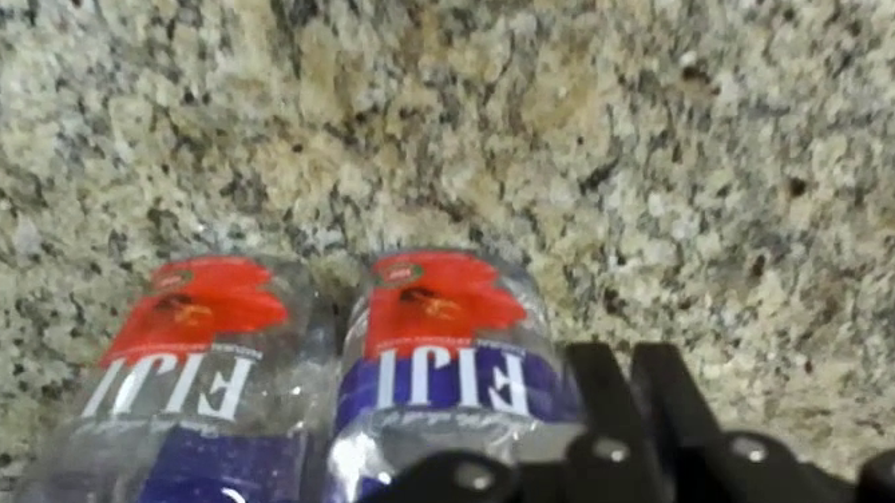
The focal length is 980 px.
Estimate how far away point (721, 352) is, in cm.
35.2
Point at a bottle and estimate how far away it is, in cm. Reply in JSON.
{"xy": [165, 494], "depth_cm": 19.4}
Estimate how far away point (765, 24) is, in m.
0.298
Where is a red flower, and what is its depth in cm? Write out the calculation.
Position in the image: (439, 300)
Edge pixels: (370, 310), (500, 286)
Span in the image = √((500 - 370)² + (310 - 286)²) = 132 px
Real span ≈ 3.9 cm
Distance from the camera = focal length · real span / span in the image = 980 · 3.9 / 132 = 29.0 cm
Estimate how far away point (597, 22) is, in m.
0.296
